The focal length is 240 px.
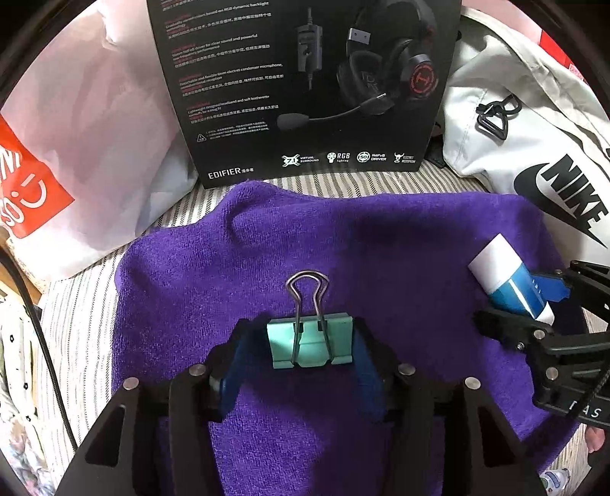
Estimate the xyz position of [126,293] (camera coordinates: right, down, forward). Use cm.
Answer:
(-10.0, 1.6, 10.6)

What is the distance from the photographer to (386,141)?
0.171 meters

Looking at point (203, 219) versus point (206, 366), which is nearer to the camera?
point (206, 366)

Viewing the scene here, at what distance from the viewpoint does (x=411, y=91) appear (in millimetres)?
127

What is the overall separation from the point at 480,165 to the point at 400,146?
3.36 inches

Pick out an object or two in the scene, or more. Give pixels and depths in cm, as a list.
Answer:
- glossy black headset box (305, 95): 13.1 cm

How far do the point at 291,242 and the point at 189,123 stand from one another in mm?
118

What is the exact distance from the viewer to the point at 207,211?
0.585 ft

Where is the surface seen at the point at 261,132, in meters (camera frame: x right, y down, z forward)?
(-0.030, -0.099, 0.153)

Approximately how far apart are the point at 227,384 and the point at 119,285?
0.096 meters

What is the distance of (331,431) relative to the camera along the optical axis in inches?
3.83

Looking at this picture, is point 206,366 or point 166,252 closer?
point 206,366

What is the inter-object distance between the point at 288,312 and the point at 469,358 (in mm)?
117

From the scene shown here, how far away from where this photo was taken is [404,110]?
0.142 meters

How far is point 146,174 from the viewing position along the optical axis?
138mm

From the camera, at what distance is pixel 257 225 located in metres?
0.125

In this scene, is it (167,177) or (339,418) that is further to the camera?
(167,177)

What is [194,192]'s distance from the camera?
7.61 inches
